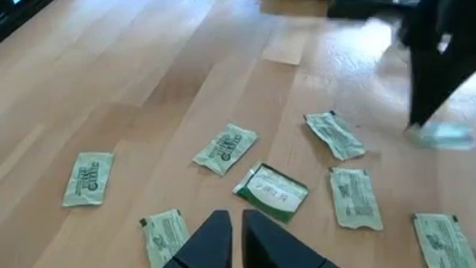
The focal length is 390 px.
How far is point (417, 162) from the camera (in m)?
0.336
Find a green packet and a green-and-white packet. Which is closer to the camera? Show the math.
Green packet: pixel (274, 192), depth ≈ 32.0 cm
Green-and-white packet: pixel (449, 256), depth ≈ 27.3 cm
Comparison: 27.3 < 32.0
Closer to the camera: green-and-white packet
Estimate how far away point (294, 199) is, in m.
0.314
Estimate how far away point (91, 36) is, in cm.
51.5
